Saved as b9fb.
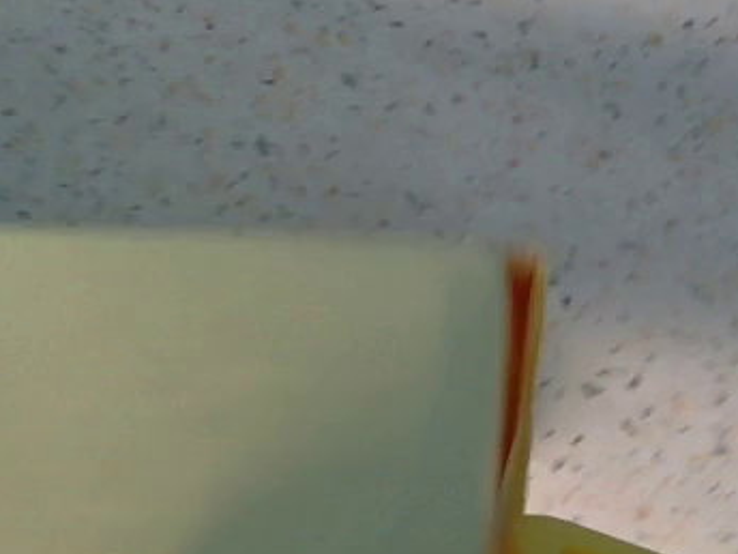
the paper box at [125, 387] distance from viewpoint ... 94mm
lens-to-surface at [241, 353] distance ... 93mm
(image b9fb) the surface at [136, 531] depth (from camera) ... 90mm
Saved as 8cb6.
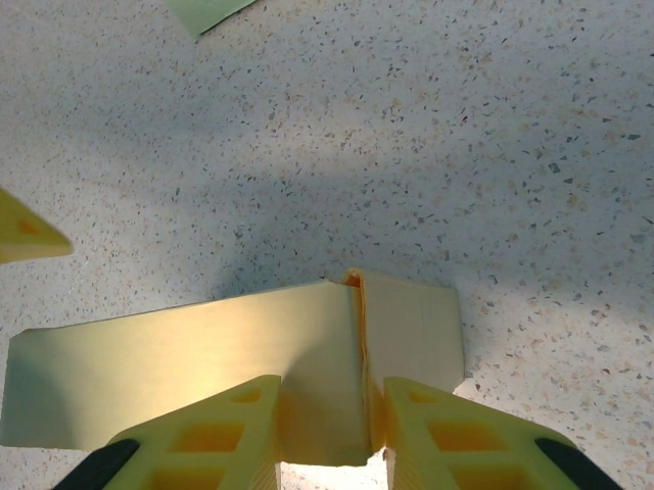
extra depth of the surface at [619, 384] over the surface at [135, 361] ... 29mm
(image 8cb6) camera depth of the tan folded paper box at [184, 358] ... 108mm
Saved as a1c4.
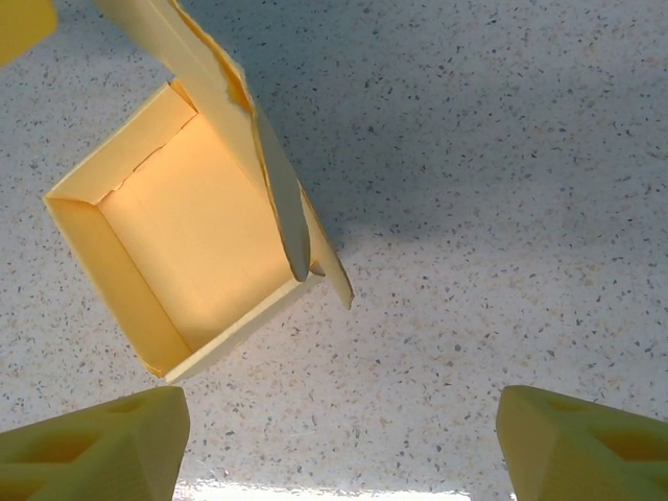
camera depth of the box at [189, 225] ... 274mm
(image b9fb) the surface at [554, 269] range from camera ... 193mm
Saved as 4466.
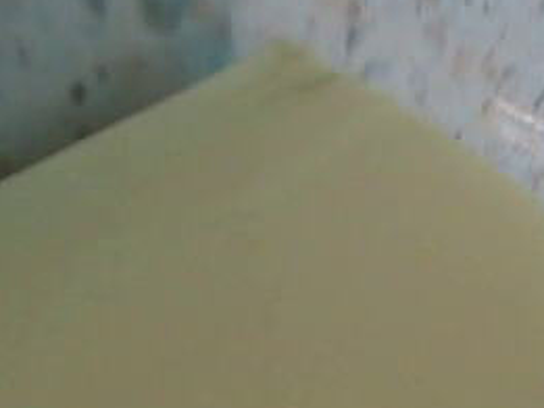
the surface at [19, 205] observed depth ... 47mm
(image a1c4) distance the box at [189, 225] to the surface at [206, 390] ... 108mm
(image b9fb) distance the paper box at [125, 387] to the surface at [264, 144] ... 121mm
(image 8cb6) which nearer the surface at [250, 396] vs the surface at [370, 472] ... the surface at [250, 396]
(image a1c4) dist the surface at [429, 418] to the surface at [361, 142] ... 172mm
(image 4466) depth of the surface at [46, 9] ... 46mm
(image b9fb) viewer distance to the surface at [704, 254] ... 187mm
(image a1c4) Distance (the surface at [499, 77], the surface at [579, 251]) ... 115mm
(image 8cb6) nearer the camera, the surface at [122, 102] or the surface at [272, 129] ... the surface at [272, 129]
